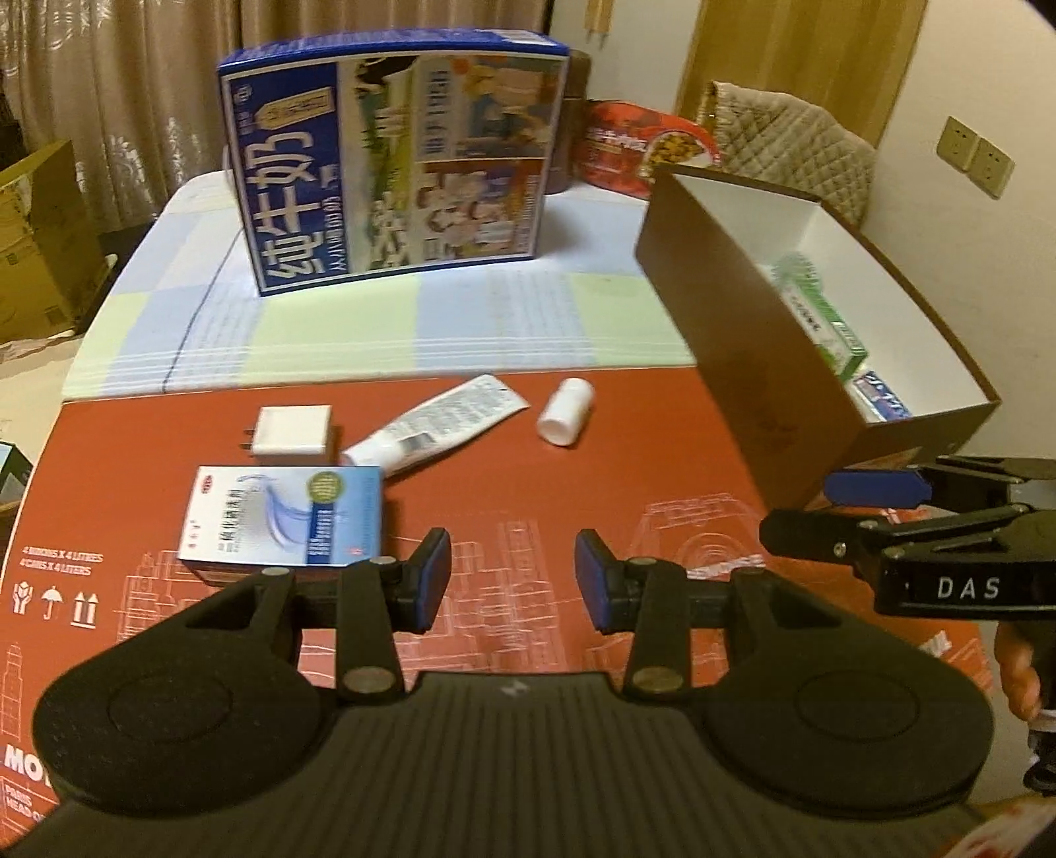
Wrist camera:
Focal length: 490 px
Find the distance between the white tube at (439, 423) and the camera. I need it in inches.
13.2 inches.
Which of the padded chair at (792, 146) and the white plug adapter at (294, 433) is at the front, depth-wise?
The white plug adapter.
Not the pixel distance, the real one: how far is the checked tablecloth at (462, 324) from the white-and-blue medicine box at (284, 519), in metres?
0.232 metres.
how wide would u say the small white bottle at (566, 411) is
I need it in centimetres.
3.1 centimetres.
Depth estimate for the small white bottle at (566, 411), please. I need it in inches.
13.2 inches.
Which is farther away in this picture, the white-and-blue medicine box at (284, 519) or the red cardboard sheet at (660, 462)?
The red cardboard sheet.
